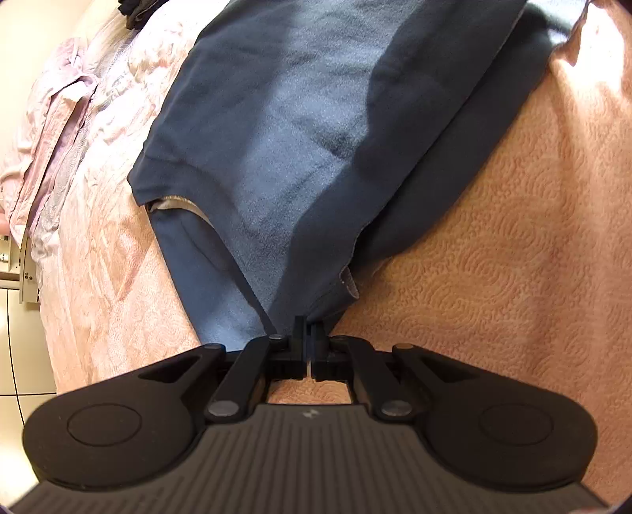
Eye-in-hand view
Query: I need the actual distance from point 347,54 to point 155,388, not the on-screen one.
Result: Looks like 173 millimeters.
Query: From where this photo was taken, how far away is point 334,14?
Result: Approximately 140 millimeters.
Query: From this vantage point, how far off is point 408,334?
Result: It's 126 millimeters away.
